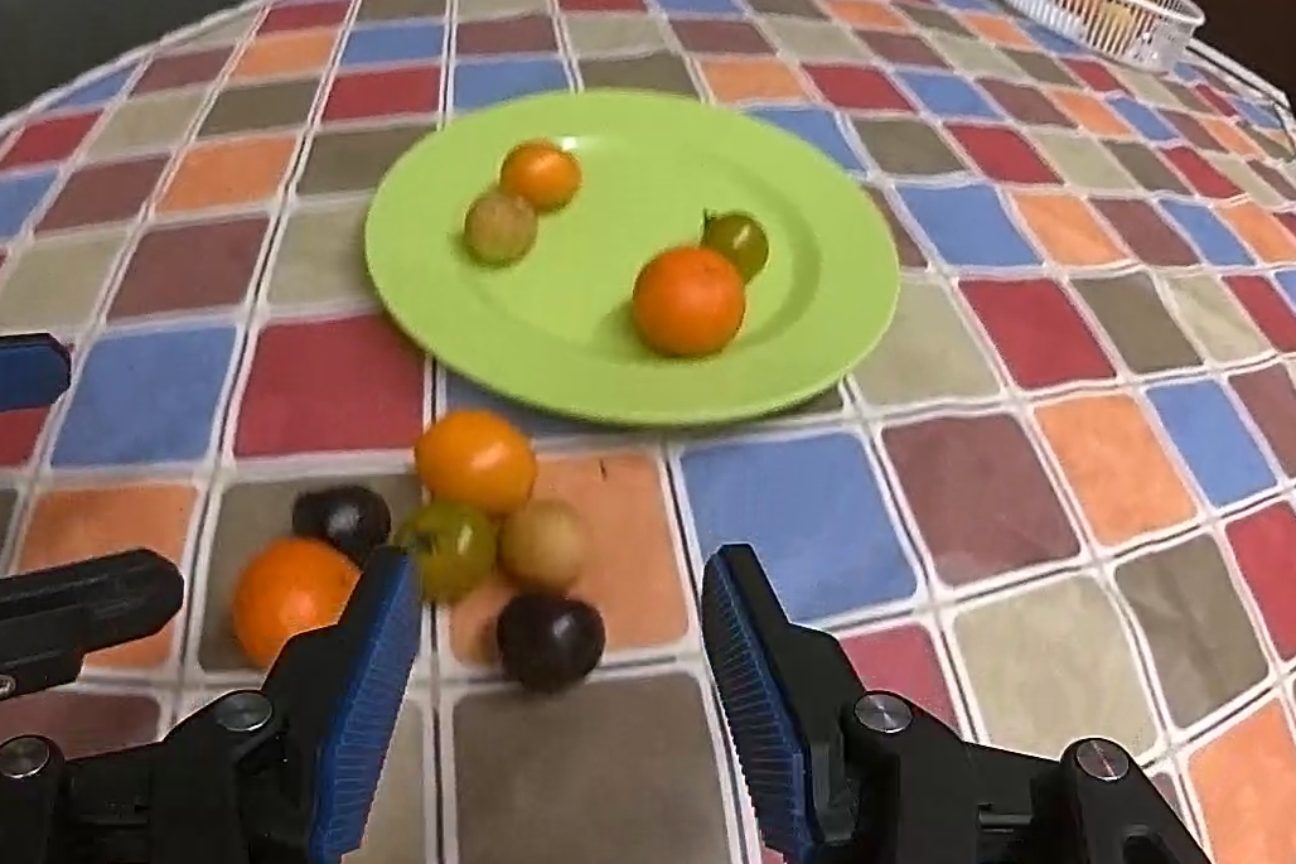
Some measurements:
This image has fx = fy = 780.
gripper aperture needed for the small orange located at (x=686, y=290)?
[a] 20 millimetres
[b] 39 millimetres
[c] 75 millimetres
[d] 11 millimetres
b
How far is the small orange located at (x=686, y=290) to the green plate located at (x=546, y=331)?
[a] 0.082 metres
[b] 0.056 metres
b
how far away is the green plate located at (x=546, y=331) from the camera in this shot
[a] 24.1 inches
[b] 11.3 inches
b
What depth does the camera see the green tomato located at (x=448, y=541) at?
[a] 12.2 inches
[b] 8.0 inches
b
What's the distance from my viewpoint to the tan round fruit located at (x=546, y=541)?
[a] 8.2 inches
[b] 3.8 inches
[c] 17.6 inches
a
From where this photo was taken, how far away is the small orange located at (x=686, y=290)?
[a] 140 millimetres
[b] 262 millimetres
b
